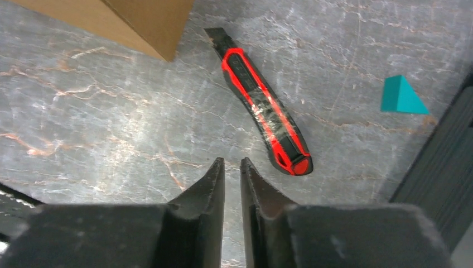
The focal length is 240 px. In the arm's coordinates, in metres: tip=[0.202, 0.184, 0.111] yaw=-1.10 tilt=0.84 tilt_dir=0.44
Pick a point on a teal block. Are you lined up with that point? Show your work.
Teal block: pixel (401, 100)
Where the gripper would land, going straight down: (230, 146)
Gap right in the picture: about 0.166 m
Gap up in the picture: about 0.046 m
Picture right, in the arm's axes = (cos(yaw), sin(yaw)) = (cos(-1.10), sin(-1.10)) = (0.454, -0.891)
Picture up, in the arm's axes = (-sin(yaw), cos(yaw)) = (0.891, 0.454)
Move = gap right * picture right + gap up * picture up = 0.166 * (0.454, -0.891) + 0.046 * (0.891, 0.454) = (0.116, -0.127) m
Goal = tip + move = (0.202, 0.184) + (0.116, -0.127) = (0.318, 0.057) m
Length of the move = sqrt(0.116^2 + (-0.127)^2) = 0.172 m
Lined up (within 0.02 m)? 0.172 >= 0.02, so no
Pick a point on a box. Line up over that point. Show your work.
Box: pixel (141, 23)
Where the gripper would land, going straight down: (230, 146)
Gap right in the picture: about -0.057 m
Gap up in the picture: about 0.087 m
Picture right, in the arm's axes = (cos(yaw), sin(yaw)) = (cos(-1.10), sin(-1.10)) = (0.454, -0.891)
Picture up, in the arm's axes = (-sin(yaw), cos(yaw)) = (0.891, 0.454)
Move = gap right * picture right + gap up * picture up = -0.057 * (0.454, -0.891) + 0.087 * (0.891, 0.454) = (0.052, 0.090) m
Goal = tip + move = (0.202, 0.184) + (0.052, 0.090) = (0.254, 0.274) m
Length of the move = sqrt(0.052^2 + 0.090^2) = 0.104 m
Lined up before moving (within 0.02 m)? 0.104 >= 0.02, so no
